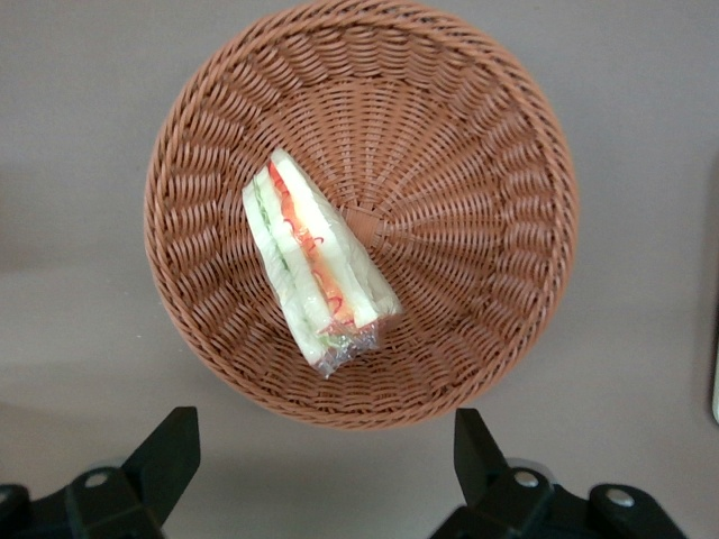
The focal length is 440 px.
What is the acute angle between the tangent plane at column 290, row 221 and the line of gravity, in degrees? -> 50°
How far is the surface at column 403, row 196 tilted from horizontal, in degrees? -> 4°
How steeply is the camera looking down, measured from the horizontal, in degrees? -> 78°
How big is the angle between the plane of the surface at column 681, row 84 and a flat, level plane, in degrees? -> 0°
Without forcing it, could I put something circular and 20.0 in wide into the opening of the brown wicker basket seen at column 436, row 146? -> no
